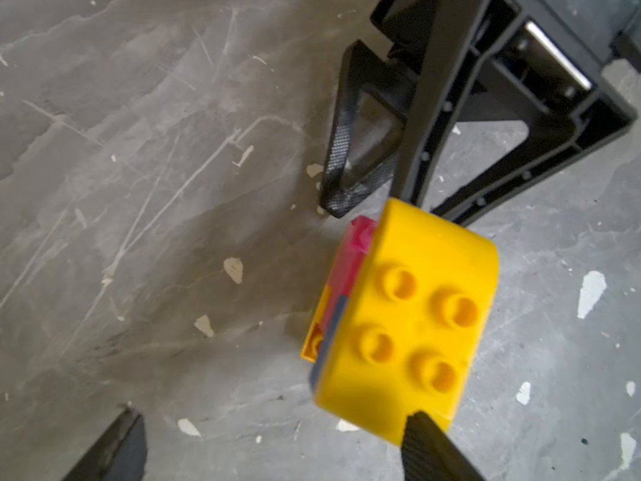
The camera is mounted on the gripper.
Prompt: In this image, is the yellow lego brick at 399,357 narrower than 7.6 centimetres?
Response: yes

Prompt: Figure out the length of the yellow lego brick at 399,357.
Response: about 5.8 centimetres

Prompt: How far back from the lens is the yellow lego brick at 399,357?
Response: about 10.5 centimetres

